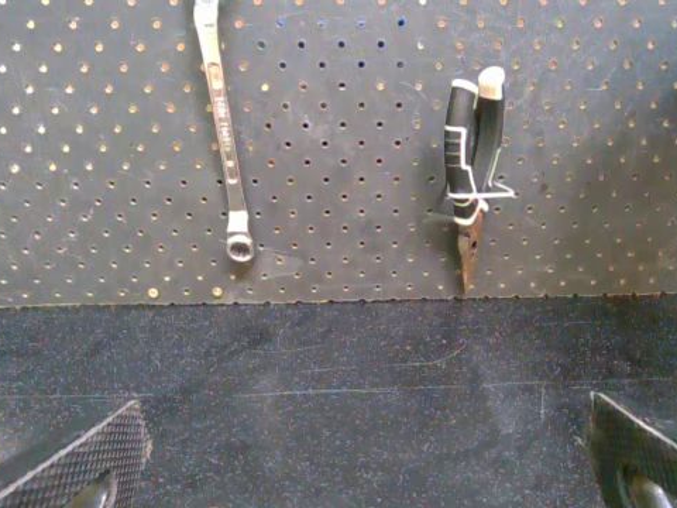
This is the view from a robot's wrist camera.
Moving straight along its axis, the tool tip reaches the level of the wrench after 24.2 cm.
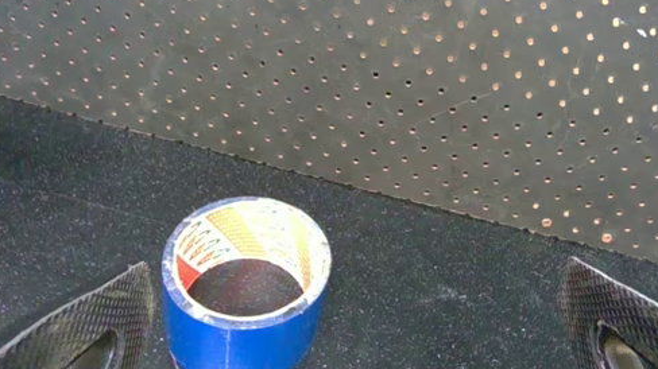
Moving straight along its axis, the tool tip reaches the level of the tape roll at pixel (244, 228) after 13.8 cm.
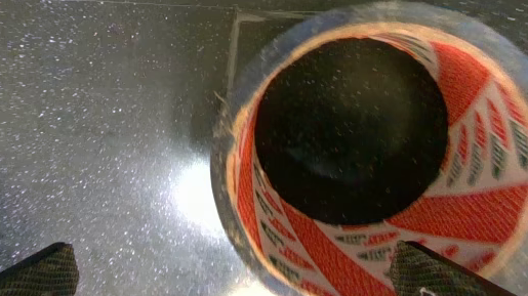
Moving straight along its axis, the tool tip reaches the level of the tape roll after 1.1 cm.
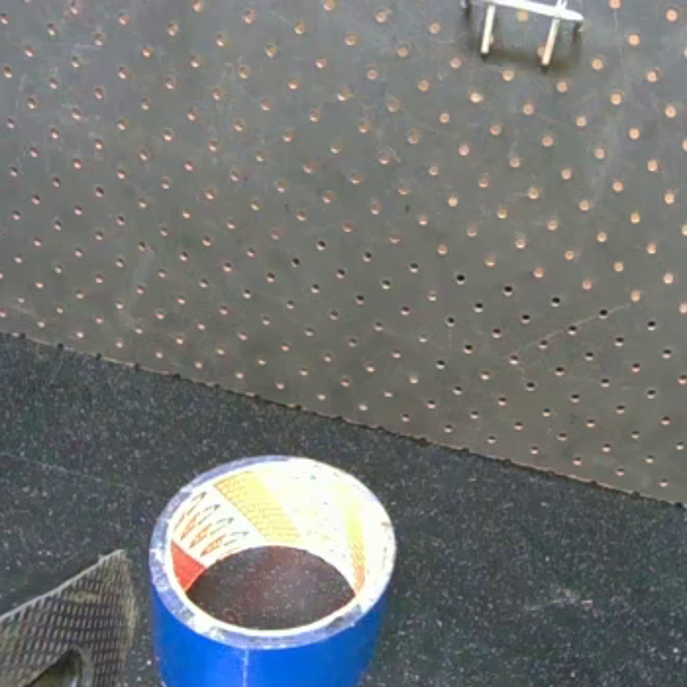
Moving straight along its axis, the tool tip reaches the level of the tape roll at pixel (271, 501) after 13.8 cm.
